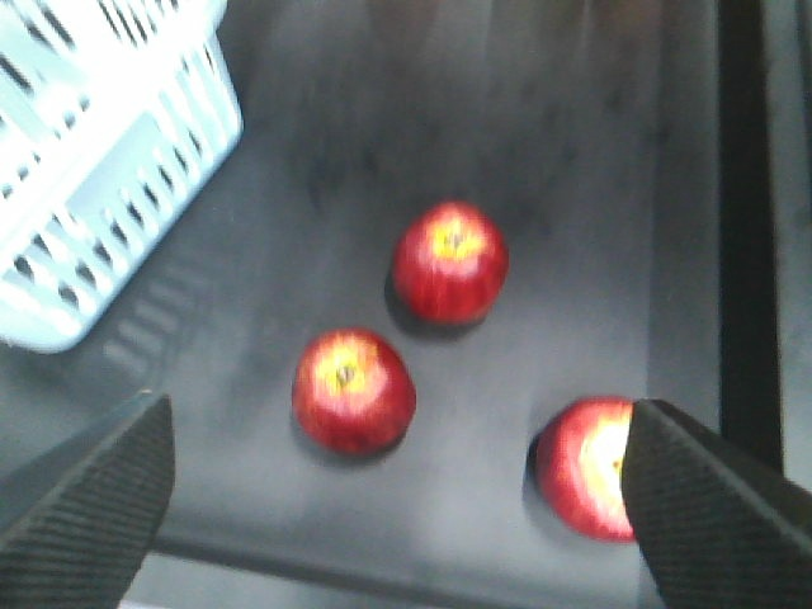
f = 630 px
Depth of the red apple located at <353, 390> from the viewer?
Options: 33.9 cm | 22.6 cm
33.9 cm
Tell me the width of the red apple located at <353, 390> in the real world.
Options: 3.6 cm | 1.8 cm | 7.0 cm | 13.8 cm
7.0 cm
